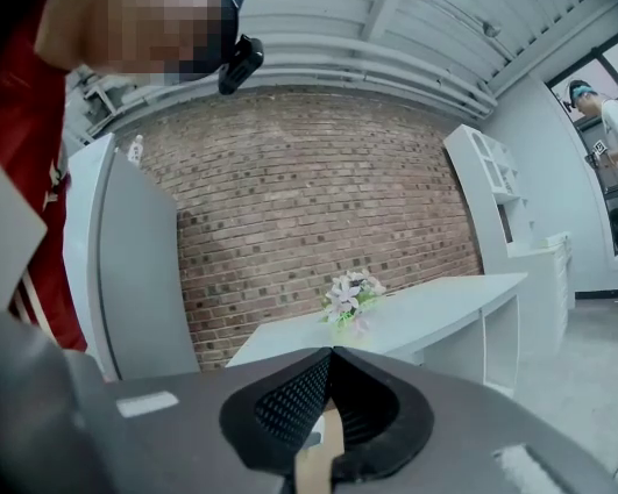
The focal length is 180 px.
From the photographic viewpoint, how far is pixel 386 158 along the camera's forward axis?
1.170 m

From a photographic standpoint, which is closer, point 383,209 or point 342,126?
point 383,209

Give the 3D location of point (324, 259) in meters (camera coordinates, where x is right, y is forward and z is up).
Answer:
(0.083, 0.971, -0.071)

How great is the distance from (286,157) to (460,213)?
1.438 m

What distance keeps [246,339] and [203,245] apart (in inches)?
22.06

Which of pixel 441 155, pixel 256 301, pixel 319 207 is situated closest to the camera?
pixel 256 301

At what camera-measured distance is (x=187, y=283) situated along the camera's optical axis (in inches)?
34.61

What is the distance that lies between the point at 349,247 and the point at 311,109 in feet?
3.640

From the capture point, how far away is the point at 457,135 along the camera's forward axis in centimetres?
105.7

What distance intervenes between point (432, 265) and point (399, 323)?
0.818m

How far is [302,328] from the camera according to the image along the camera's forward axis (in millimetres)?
643

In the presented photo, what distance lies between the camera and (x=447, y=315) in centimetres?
40.3

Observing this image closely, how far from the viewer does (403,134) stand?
4.127ft

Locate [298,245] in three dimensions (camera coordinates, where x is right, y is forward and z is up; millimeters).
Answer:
(-58, 973, 7)

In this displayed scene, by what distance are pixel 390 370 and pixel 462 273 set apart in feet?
4.957

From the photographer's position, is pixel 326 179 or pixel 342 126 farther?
pixel 342 126

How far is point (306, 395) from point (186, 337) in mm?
991

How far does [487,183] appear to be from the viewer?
90.4 cm

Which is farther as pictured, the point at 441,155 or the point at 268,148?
the point at 441,155

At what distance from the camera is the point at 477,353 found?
41.5 cm

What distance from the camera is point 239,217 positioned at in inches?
38.33

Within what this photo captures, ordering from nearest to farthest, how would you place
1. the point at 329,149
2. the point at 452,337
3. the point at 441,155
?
the point at 452,337
the point at 329,149
the point at 441,155

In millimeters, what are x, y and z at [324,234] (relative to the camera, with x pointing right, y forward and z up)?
(85, 1001, 74)
